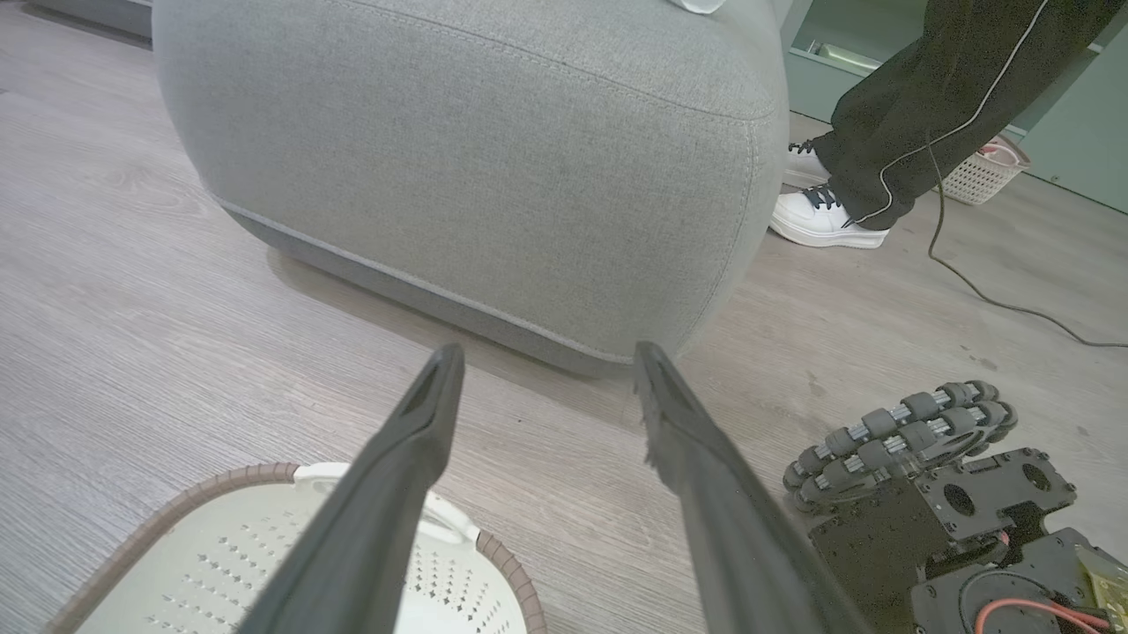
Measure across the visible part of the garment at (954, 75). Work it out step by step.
Physical size: about 19.0 cm
Endpoints: (918, 39), (1005, 126)
Size in pixels = sqrt((1005 - 918)^2 + (126 - 39)^2) = 123 px
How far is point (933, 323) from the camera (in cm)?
74.8
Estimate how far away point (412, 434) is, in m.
0.092
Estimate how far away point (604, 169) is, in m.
0.295
